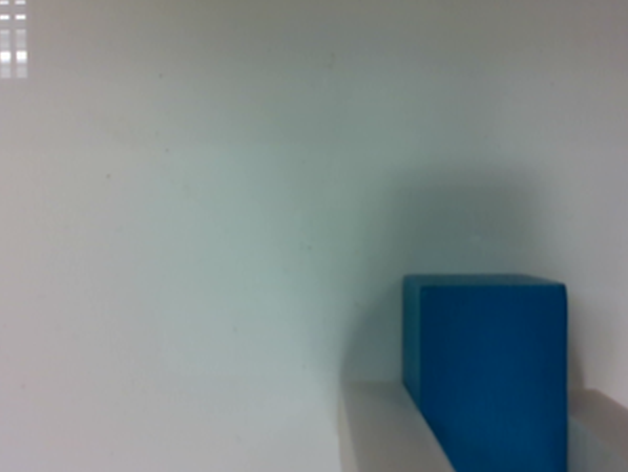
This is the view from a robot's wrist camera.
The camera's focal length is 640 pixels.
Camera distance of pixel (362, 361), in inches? That's 16.8 in.
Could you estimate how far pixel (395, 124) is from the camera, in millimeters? It's roughly 419 mm from the lens.
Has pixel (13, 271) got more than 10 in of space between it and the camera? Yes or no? yes
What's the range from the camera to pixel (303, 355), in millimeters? Its depth is about 424 mm.
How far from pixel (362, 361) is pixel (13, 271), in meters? Looks like 0.232 m.
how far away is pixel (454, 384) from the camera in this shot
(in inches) I'd estimate 14.5 in.
